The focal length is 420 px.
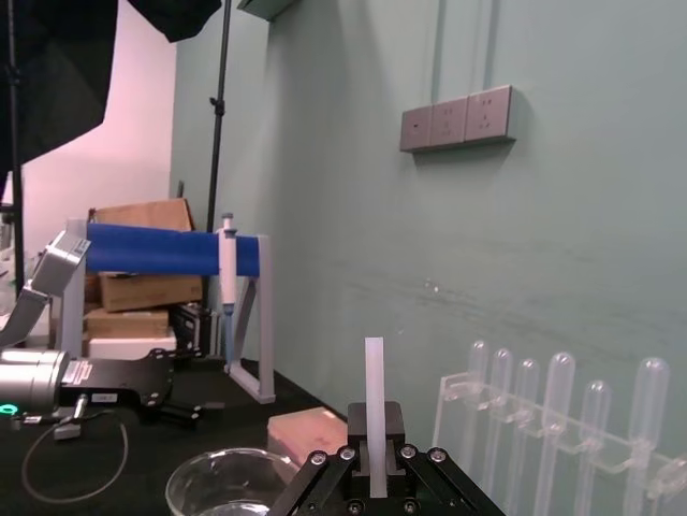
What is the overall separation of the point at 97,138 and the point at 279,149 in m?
1.444

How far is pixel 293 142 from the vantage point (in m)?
1.367

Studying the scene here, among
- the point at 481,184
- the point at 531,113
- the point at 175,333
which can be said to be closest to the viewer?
the point at 531,113

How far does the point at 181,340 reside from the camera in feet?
5.867

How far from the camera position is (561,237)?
2.241 ft

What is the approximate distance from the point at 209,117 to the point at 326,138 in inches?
42.37

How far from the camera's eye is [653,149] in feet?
1.925

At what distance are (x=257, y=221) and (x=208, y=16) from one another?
663 mm

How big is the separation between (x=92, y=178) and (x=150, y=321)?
107.7 cm

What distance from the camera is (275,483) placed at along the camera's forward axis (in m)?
0.321

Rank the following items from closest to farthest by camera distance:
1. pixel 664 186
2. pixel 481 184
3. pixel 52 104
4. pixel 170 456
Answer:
pixel 170 456
pixel 664 186
pixel 481 184
pixel 52 104

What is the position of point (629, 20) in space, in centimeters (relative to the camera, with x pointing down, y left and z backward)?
(-35.8, -41.3, -61.5)

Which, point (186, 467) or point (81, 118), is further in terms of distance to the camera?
point (81, 118)

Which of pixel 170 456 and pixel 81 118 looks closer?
pixel 170 456

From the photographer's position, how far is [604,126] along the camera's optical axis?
2.088ft

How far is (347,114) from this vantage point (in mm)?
1145

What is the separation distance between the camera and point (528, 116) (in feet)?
2.406

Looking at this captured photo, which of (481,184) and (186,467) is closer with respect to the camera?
(186,467)

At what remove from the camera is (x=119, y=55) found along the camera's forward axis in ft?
7.532

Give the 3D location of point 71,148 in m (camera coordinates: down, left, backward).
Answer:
(-0.615, 1.465, -2.220)

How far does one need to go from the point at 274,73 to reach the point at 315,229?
2.090 feet

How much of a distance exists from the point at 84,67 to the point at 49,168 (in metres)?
1.314

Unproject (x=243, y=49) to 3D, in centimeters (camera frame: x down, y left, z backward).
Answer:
(-87.1, 42.4, -170.3)
